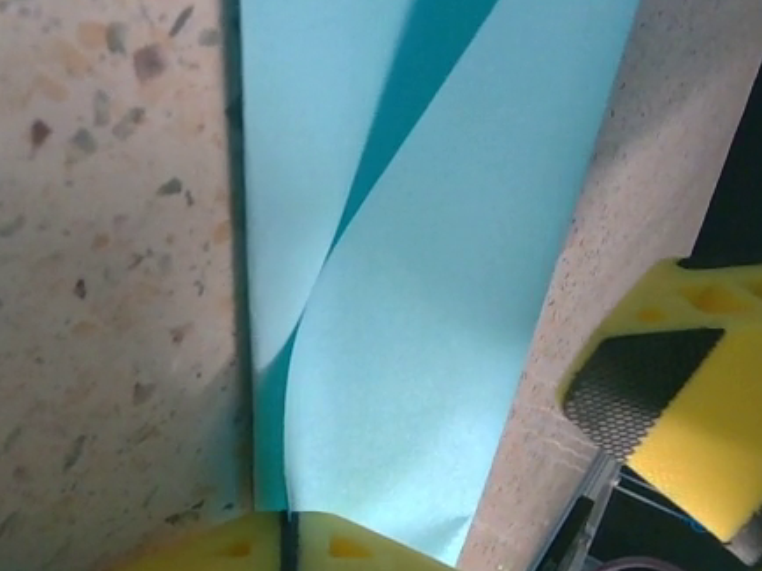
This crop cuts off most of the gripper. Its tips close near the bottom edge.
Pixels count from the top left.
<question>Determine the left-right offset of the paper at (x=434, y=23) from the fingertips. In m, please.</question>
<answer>right 0.018 m</answer>
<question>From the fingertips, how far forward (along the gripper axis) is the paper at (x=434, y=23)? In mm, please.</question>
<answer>25 mm</answer>
